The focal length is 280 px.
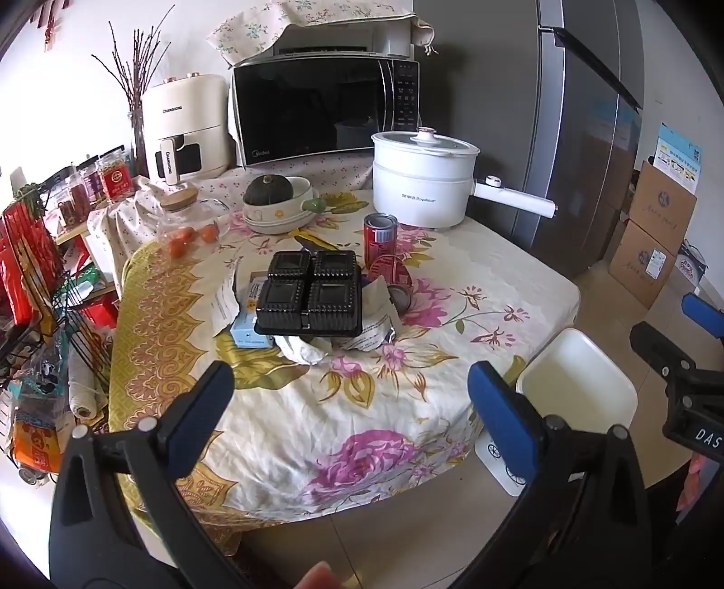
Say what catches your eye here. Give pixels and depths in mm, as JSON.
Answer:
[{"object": "worktop", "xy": [453, 363], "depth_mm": 300}, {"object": "black tray", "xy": [310, 292], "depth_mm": 284}]

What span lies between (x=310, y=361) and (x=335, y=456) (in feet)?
0.339

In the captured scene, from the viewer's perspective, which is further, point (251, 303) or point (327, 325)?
point (251, 303)

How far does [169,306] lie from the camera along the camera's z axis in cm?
38.2

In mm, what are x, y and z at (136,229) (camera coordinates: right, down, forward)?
(-542, -140, 543)

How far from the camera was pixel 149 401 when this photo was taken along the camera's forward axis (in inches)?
9.91

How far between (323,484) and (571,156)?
2.558 ft

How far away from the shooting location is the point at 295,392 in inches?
11.09

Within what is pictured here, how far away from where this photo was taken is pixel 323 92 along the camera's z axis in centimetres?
50.9

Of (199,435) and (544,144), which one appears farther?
(544,144)

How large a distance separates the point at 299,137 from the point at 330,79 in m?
0.154

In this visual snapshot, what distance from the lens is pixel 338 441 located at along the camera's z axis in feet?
0.791

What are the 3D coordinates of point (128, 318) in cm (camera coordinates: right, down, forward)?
(-37.1, 5.6, 35.6)

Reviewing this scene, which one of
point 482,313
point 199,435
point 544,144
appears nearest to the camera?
point 199,435

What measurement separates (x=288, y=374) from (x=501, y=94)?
75.6 cm

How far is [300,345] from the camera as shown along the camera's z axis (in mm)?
277

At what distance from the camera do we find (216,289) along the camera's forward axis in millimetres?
415

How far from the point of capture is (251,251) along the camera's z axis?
0.505m
